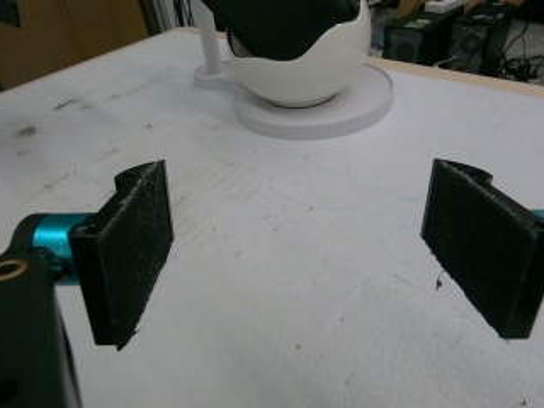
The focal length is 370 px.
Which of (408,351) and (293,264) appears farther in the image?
(293,264)

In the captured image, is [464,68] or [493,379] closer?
[493,379]

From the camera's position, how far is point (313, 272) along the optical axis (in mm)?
221

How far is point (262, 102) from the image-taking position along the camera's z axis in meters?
0.377

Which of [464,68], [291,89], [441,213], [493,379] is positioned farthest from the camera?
[464,68]

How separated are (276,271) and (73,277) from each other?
15.7 cm

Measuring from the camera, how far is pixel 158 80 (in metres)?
0.504

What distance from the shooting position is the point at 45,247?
7.8 cm

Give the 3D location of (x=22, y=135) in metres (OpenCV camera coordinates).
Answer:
(-0.290, -0.080, 0.424)

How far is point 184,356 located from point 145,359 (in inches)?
0.82

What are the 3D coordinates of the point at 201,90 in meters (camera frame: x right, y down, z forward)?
(-0.088, -0.141, 0.458)

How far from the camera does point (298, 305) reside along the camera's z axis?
0.206 metres

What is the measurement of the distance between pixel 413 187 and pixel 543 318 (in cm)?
11.5

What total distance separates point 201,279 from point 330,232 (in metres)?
0.089

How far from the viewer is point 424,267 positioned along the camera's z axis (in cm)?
21.4

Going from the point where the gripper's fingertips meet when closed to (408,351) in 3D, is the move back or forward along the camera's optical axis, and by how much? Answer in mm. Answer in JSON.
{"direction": "forward", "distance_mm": 66}

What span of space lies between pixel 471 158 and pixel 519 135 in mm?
56

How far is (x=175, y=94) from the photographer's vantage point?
45.9 cm

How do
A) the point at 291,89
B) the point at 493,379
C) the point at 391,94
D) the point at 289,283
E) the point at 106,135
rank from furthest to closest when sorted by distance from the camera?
the point at 106,135 > the point at 391,94 > the point at 291,89 > the point at 289,283 > the point at 493,379

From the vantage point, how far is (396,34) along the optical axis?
4.774 ft

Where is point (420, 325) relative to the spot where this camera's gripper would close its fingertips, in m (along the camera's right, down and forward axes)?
(0.068, 0.055, 0.075)

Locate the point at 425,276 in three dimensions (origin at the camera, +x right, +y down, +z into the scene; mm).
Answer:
(87, 41, 210)

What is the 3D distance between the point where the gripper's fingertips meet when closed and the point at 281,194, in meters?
0.169

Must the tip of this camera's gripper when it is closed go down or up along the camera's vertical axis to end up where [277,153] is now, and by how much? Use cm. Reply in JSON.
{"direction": "up", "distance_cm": 5.1}

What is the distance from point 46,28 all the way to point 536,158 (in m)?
1.745

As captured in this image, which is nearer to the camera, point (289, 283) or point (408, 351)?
point (408, 351)

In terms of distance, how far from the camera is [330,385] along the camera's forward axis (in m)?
0.170
